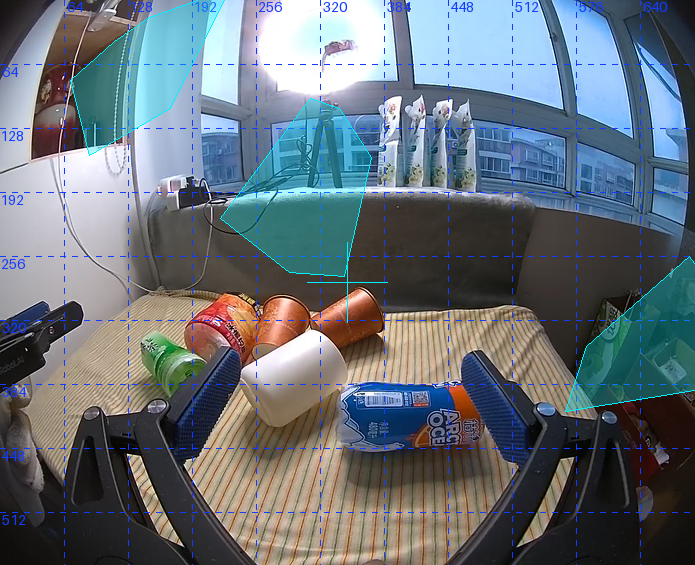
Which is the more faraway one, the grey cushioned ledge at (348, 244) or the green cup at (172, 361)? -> grey cushioned ledge
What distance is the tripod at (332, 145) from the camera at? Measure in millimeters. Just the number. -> 508
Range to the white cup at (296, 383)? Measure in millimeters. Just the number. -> 227
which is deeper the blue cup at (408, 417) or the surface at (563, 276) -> surface at (563, 276)
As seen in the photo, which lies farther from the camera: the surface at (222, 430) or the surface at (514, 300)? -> surface at (514, 300)
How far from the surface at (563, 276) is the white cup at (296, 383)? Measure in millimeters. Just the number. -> 535
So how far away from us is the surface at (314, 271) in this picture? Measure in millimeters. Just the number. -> 491
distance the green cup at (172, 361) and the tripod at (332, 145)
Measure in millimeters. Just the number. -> 481
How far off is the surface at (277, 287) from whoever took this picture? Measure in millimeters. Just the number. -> 509
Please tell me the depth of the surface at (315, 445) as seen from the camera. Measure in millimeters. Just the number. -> 214
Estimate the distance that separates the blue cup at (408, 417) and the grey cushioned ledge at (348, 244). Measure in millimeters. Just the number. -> 331
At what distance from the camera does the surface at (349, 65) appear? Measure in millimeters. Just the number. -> 441
